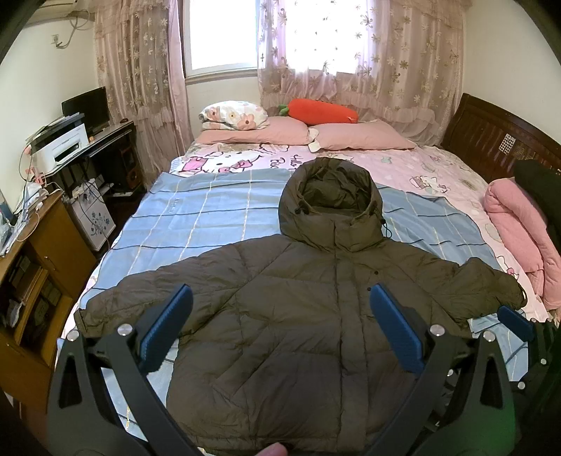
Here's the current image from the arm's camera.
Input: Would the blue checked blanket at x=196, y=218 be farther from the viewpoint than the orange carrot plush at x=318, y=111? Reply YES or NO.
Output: NO
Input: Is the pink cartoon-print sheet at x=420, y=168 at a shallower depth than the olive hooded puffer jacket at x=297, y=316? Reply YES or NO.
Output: NO
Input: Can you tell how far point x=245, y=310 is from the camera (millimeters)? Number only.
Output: 391
